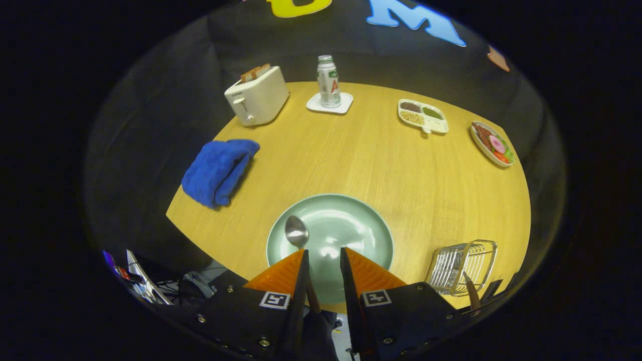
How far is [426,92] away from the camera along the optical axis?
440 millimetres

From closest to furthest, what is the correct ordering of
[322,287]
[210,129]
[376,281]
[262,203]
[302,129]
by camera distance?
[376,281], [322,287], [262,203], [302,129], [210,129]

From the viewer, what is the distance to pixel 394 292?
0.204 ft

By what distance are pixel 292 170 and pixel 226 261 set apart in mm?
255

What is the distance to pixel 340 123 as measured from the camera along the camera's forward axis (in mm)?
404

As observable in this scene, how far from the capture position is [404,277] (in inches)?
7.91

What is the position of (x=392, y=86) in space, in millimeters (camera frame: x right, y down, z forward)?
(267, -442, 490)

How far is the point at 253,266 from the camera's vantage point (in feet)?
0.735

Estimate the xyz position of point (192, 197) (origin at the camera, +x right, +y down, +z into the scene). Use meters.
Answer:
(-0.279, 0.033, 0.251)

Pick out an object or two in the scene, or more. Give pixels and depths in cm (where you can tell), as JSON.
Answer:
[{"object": "brown handle", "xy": [471, 292]}, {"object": "green plate", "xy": [351, 225], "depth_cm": 25.5}]

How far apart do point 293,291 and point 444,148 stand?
0.453m

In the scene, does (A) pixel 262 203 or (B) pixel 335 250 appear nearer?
(B) pixel 335 250

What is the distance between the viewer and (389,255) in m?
0.206

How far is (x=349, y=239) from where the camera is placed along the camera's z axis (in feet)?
0.803

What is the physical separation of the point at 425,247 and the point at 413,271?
0.052 metres

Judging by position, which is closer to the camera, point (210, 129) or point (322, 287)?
point (322, 287)

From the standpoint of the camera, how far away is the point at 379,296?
0.200ft

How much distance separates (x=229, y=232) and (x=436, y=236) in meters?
0.387
